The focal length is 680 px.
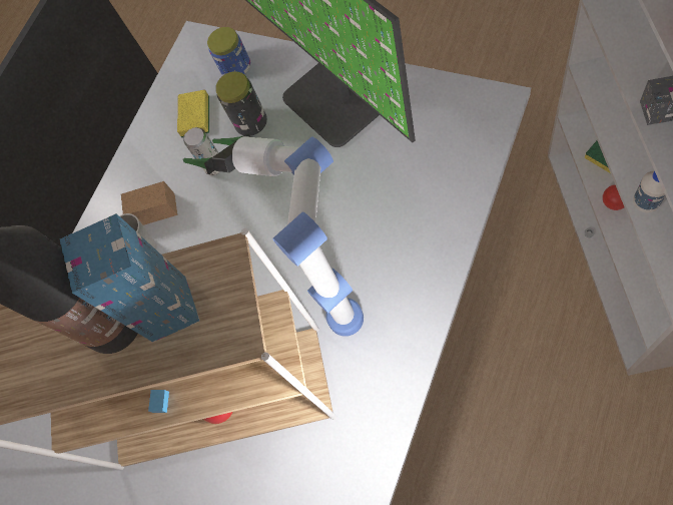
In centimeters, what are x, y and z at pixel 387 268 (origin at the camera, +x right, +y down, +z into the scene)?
(10.6, 3.3, 143.2)

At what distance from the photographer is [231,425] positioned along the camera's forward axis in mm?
1350

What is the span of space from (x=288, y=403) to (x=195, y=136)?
0.611 meters

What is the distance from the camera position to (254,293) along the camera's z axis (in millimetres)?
914

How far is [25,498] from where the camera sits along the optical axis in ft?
4.525

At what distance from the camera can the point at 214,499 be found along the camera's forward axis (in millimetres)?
1312

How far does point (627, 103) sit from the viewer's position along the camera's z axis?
1.450 m

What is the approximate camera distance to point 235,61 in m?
1.637

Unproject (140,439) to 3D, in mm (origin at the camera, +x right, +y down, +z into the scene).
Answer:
(-400, 382, 1371)

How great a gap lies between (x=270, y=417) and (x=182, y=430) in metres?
0.185

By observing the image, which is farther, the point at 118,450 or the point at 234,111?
the point at 234,111

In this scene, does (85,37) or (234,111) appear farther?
(85,37)

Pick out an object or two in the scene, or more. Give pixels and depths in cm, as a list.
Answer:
- sponge (192, 111): 164.6 cm
- box (128, 279): 74.4 cm
- can (200, 145): 148.0 cm
- monitor (349, 56): 130.9 cm

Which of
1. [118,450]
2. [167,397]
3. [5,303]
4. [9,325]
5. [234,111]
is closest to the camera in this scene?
[5,303]

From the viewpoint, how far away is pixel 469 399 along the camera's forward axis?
1.976 m

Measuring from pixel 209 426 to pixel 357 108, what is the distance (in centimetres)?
78.3

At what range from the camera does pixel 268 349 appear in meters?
1.138

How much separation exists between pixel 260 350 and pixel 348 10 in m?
0.618
